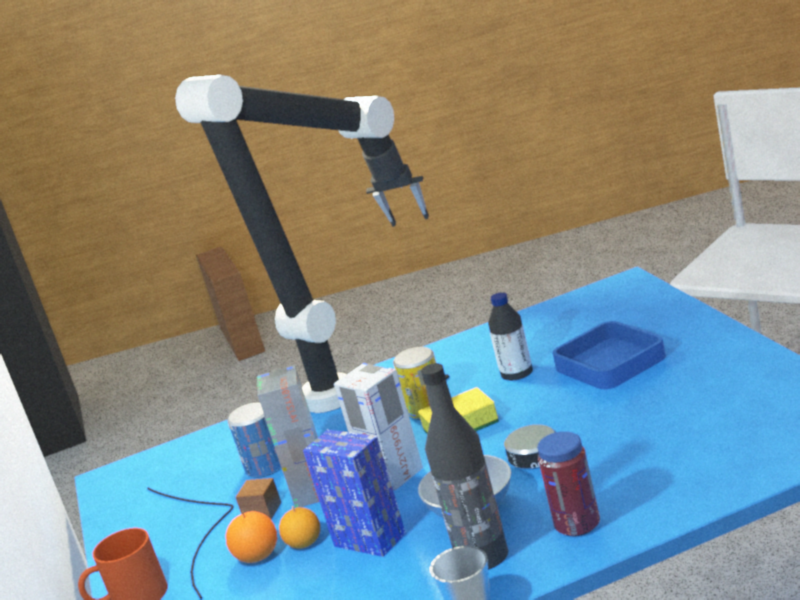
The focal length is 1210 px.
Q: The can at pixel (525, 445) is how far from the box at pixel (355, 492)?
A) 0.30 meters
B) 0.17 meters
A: A) 0.30 meters
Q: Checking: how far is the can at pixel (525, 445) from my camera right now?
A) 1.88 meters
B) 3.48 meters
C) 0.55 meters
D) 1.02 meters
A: A) 1.88 meters
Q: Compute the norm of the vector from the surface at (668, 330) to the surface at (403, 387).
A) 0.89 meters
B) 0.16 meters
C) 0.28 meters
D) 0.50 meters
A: D) 0.50 meters
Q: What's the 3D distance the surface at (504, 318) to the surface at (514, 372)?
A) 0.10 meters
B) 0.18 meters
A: A) 0.10 meters
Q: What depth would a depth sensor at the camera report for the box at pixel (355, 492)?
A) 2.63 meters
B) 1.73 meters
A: B) 1.73 meters
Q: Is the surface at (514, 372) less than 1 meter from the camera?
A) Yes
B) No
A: B) No
